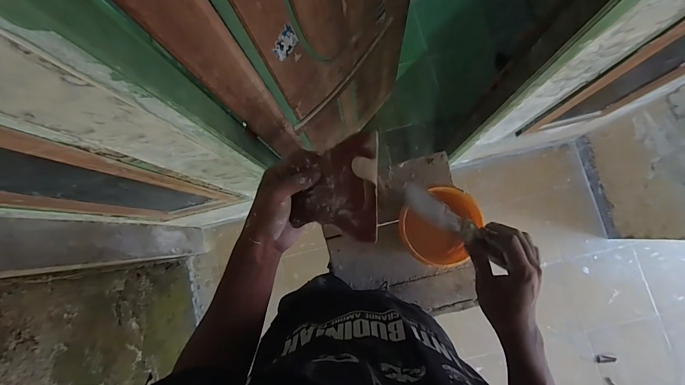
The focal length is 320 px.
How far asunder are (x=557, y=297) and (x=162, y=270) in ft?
6.954

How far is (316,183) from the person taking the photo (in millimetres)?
378

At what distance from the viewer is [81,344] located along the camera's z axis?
1.098 m

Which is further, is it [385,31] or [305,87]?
[385,31]

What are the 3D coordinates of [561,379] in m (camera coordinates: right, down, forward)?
(1.225, 1.049, 1.803)

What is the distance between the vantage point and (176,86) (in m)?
0.575

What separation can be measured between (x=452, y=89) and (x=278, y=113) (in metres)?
1.182

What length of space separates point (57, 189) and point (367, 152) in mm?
904

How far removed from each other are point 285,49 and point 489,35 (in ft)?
4.675

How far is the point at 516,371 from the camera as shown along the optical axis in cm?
37.8

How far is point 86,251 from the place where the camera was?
1098mm

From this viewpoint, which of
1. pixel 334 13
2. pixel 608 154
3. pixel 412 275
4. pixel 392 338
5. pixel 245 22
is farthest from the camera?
pixel 608 154

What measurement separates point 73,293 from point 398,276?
3.637ft

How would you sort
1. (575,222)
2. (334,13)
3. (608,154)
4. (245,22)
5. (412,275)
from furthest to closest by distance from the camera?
1. (575,222)
2. (608,154)
3. (334,13)
4. (412,275)
5. (245,22)

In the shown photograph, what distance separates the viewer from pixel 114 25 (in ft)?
1.466

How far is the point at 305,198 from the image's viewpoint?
0.382 metres

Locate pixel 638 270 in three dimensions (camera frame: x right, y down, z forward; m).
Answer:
(1.593, 0.422, 1.734)

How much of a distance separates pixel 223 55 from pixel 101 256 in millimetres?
965

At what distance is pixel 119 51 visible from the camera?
0.446m

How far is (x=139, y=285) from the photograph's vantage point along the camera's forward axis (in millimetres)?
1441

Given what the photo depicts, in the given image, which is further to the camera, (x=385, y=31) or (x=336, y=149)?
(x=385, y=31)

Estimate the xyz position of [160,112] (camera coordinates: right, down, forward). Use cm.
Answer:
(-32.2, -14.1, 57.0)

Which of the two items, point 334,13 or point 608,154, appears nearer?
point 334,13
